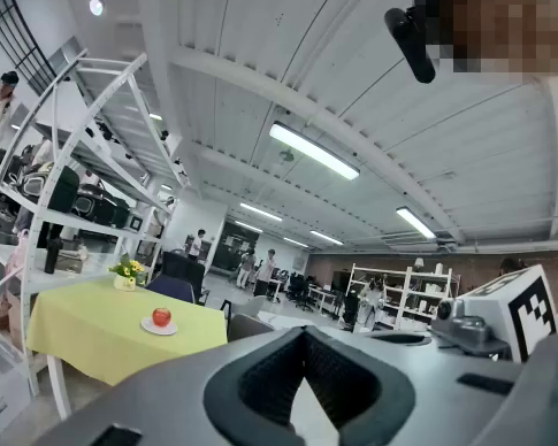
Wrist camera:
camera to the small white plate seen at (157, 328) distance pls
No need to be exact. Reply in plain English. From the viewpoint of this photo, the small white plate seen at (157, 328) is 0.6 m away.
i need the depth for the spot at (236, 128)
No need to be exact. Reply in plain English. Along the camera's viewing axis, the spot at (236, 128) is 2.5 m out.
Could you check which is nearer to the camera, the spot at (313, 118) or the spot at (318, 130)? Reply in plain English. When the spot at (313, 118) and the spot at (318, 130) are compared by distance to the camera, the closer is the spot at (313, 118).
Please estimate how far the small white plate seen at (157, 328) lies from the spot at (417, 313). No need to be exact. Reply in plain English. Measured point to point, the small white plate seen at (157, 328) and the spot at (417, 313) are 4.2 m apart.
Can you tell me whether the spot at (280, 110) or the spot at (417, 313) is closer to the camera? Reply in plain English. In the comparison between the spot at (280, 110) and the spot at (417, 313), the closer to the camera is the spot at (280, 110).
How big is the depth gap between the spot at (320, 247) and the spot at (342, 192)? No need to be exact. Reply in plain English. From the camera, the spot at (320, 247) is more distant than the spot at (342, 192) by 2.2 m.
